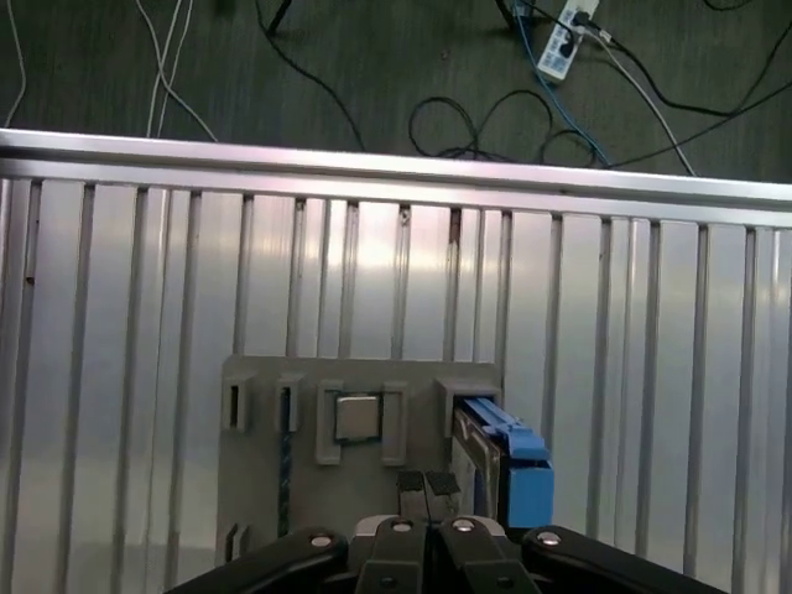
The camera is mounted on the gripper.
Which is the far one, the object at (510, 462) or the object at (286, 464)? the object at (286, 464)
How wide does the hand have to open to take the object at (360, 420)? approximately 0.033 m
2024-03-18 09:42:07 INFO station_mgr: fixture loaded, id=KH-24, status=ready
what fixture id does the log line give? KH-24
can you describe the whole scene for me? a black gripper reaches in from the bottom over a grey plate with raised holders, which sits on a grooved silver metal surface. a blue and dark part is in the holder on the right, and a small square metallic piece sits in the middle one. past the metal edge there's a dark greenish floor with loose cables and a white power strip.
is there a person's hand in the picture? no, just a gripper
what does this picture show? it's a view past a black gripper of a grey fixture holding a few parts on a ribbed metal surface, with cables on the floor behind.
